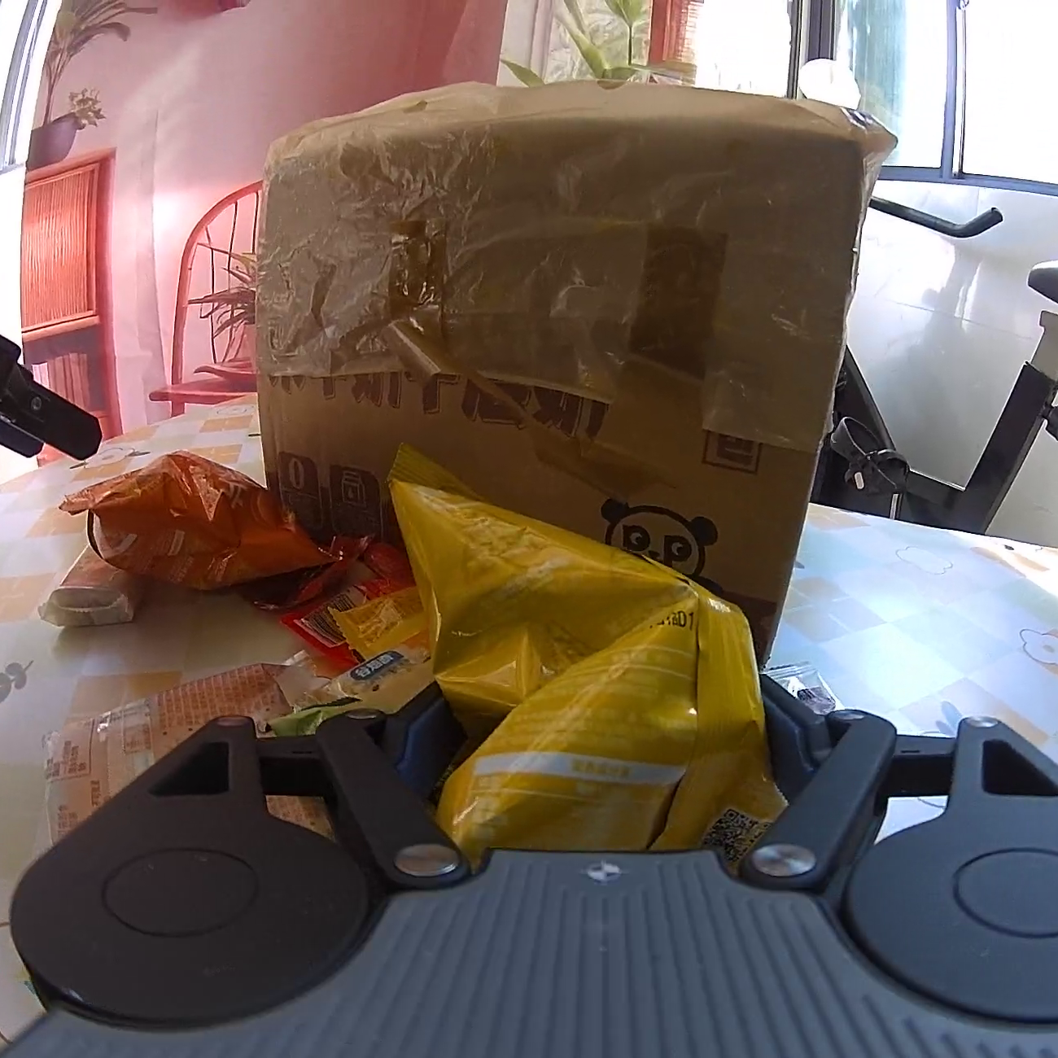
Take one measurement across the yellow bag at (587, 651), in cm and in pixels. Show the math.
True size: about 6.3 cm
Edges: (433, 673), (747, 629)
Apparent size = sqrt((747 - 433)^2 + (673 - 629)^2) = 317 px
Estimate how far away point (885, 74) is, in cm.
122.9
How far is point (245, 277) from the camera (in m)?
0.793
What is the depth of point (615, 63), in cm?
85.6
